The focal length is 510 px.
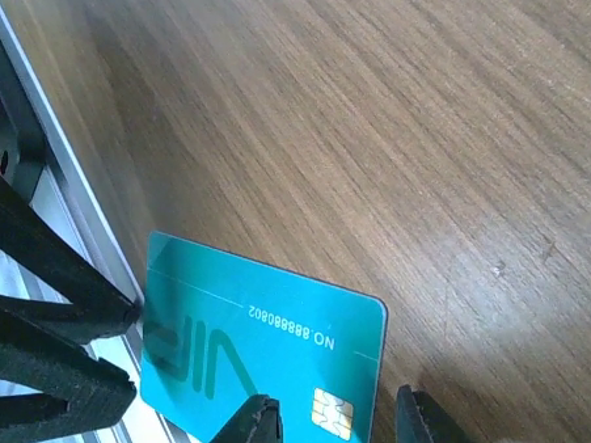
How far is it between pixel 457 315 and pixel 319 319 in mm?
33

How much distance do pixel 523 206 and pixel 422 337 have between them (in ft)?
0.100

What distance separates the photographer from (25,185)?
0.698 feet

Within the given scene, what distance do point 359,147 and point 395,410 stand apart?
5.3cm

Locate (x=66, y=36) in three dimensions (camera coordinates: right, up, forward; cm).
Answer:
(-8.3, 6.7, 19.5)

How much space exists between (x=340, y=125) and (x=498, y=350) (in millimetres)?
54

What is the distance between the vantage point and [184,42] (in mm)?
144

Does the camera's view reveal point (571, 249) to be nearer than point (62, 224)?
Yes

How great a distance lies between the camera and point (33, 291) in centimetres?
21.4

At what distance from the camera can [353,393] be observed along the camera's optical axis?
104 mm

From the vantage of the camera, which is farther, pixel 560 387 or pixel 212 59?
pixel 212 59

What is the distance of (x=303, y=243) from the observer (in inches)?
4.50

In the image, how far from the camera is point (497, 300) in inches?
3.28

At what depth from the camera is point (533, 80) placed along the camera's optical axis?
0.260ft

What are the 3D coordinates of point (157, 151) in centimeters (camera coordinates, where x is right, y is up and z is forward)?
(-4.0, 2.0, 15.4)

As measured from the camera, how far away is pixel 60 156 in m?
0.201

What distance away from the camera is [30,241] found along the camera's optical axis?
14.5 cm

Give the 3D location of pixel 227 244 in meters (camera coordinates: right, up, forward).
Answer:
(-0.017, -0.006, 0.133)

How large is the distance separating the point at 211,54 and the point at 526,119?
0.085 metres

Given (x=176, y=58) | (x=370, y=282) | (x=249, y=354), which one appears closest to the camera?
(x=370, y=282)

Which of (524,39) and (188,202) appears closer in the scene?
(524,39)

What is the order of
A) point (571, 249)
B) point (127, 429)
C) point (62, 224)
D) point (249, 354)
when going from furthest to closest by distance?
1. point (62, 224)
2. point (127, 429)
3. point (249, 354)
4. point (571, 249)
